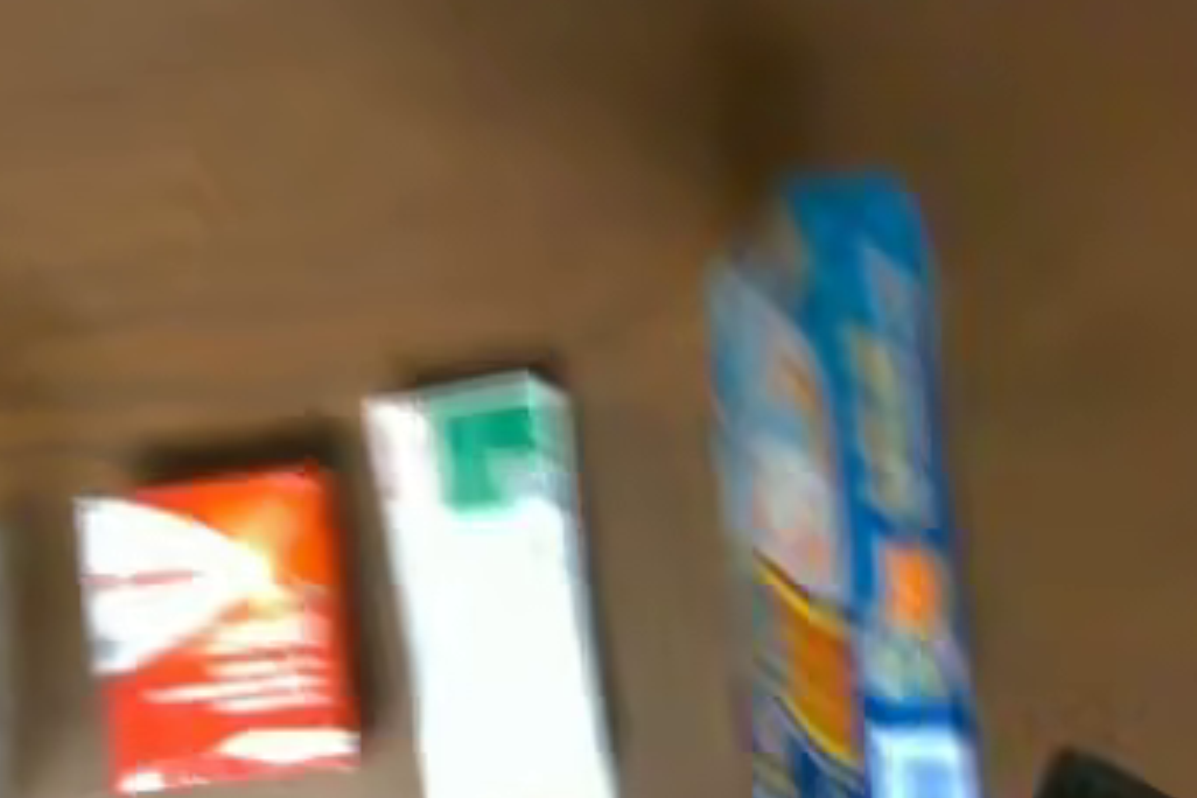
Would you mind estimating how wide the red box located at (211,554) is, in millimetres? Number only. 72
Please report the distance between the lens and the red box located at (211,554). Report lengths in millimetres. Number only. 324
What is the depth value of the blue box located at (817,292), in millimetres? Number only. 252
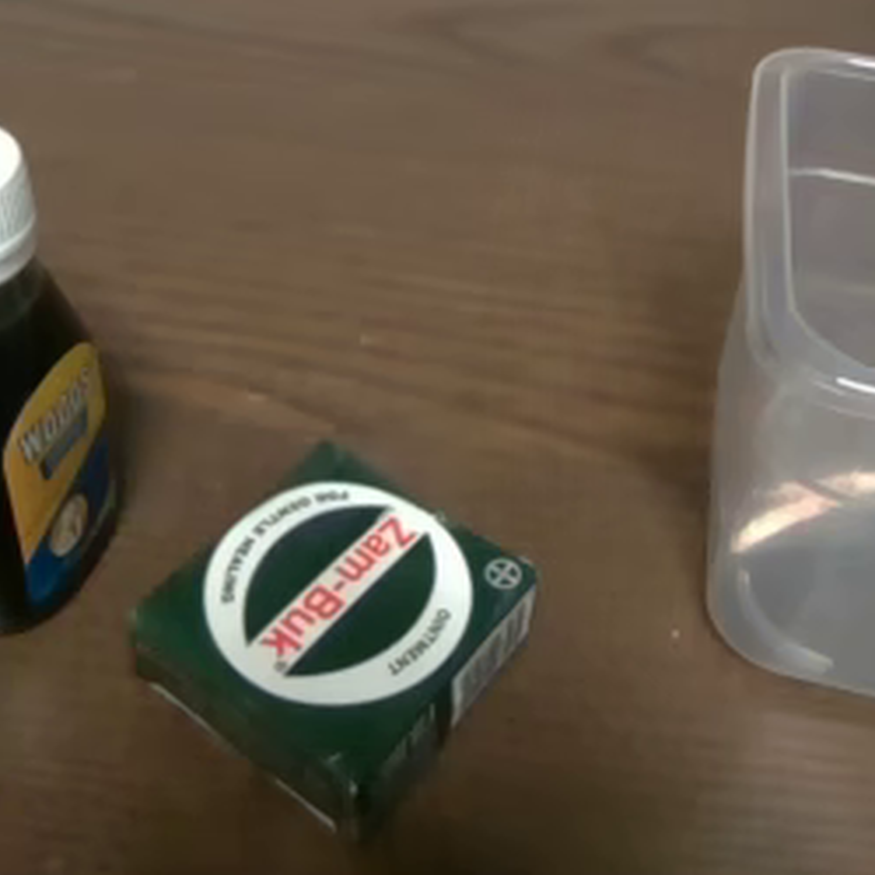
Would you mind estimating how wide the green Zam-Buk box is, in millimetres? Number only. 63
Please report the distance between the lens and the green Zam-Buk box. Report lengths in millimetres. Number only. 231
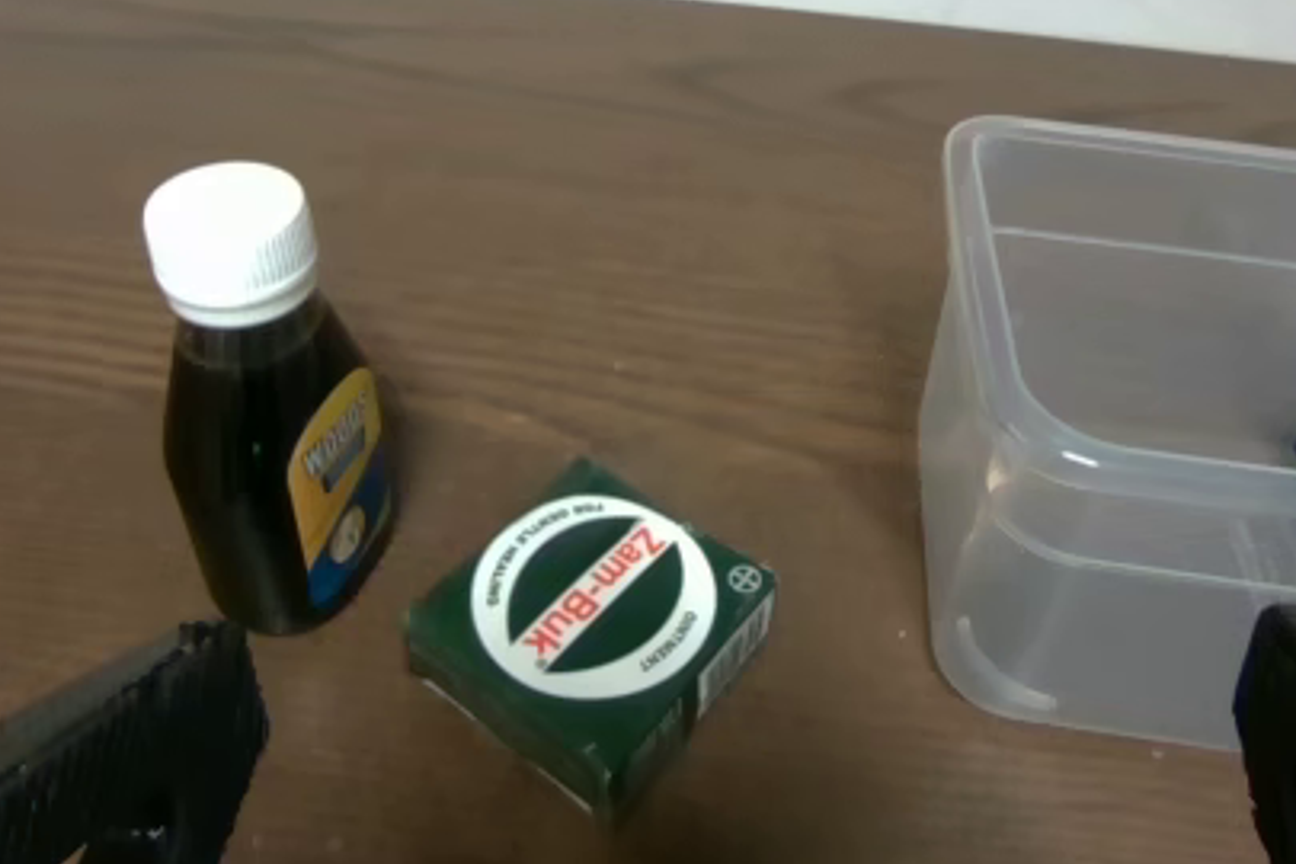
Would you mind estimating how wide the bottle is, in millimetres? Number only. 44
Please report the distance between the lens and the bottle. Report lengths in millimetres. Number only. 220
